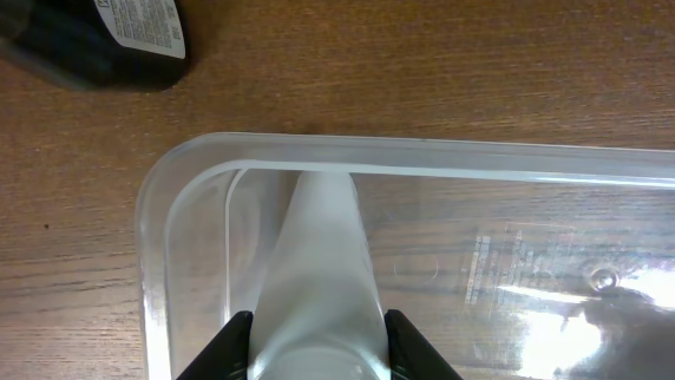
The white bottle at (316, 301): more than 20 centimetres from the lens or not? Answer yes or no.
No
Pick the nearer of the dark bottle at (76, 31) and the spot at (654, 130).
The dark bottle at (76, 31)
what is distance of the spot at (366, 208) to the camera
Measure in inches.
About 7.0 inches
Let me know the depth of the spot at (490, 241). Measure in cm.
About 17.7 centimetres
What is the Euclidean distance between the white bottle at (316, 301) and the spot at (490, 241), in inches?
About 4.7 inches
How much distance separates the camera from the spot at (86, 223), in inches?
About 7.4 inches
